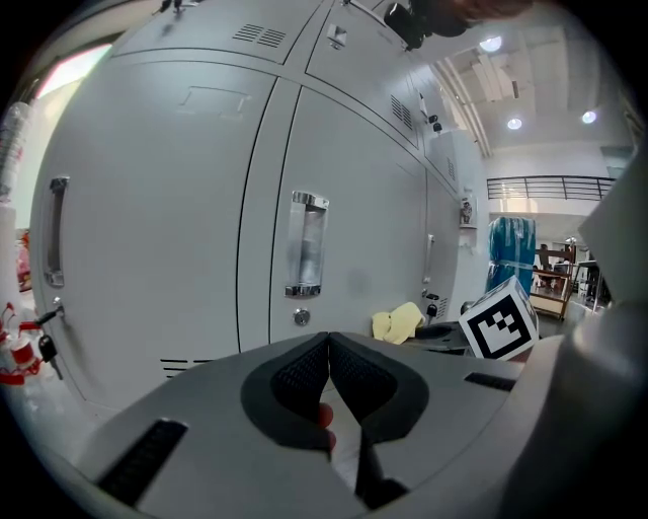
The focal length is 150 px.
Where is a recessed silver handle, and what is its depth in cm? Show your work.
Position in the image: (307, 242)
Opposite edges: (300, 297), (311, 193)
Size in pixels = sqrt((311 - 300)^2 + (297 - 193)^2) = 105 px
True size: about 10.6 cm
Distance from the camera = focal length * true size / size in pixels = 150 * 10.6 / 105 = 15.1 cm
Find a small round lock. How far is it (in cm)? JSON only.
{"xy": [301, 317], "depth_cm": 15.6}
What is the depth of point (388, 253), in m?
0.218
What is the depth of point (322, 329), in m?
0.172
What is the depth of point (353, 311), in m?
0.195
